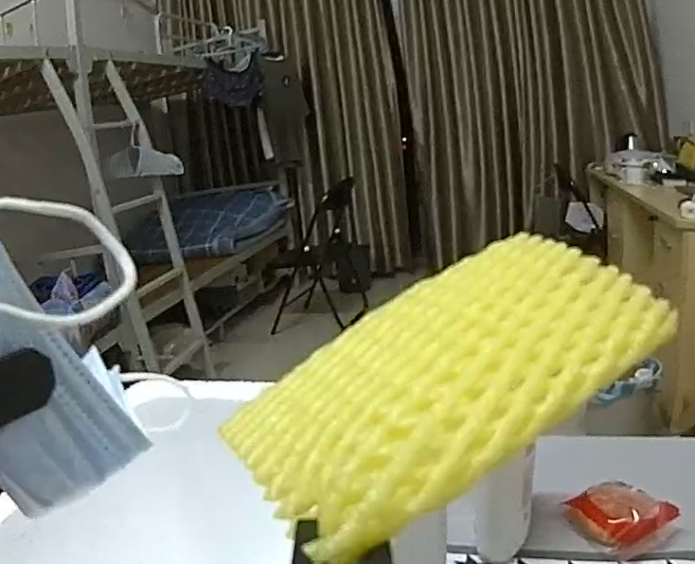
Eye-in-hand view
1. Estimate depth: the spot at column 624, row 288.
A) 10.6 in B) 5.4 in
B
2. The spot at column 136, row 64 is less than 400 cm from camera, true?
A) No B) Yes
B
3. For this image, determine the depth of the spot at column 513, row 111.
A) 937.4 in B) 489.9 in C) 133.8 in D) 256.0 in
C
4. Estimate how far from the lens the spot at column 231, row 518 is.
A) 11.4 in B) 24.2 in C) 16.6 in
A
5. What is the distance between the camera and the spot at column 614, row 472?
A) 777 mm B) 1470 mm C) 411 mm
C
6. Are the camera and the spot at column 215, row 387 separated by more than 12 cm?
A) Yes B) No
A
